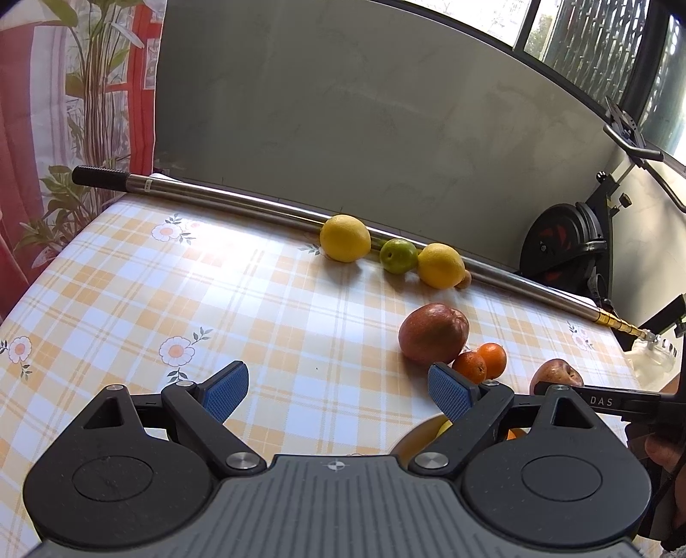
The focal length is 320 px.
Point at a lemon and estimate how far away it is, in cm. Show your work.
Pixel: (345, 238)
Edges: (319, 238), (370, 238)
Span in the image = 370 - 319 = 51 px
Actual span ~ 6.2 cm
Distance from the camera = focal length * actual span / span in the image = 320 * 6.2 / 51 = 38.9 cm
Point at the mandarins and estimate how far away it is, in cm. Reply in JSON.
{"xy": [470, 366], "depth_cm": 28.3}
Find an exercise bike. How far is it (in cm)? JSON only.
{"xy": [566, 244], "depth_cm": 106.3}
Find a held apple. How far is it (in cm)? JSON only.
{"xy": [555, 373], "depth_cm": 24.5}
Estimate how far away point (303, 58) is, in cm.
104.7
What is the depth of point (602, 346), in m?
0.425
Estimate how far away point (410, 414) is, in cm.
26.4
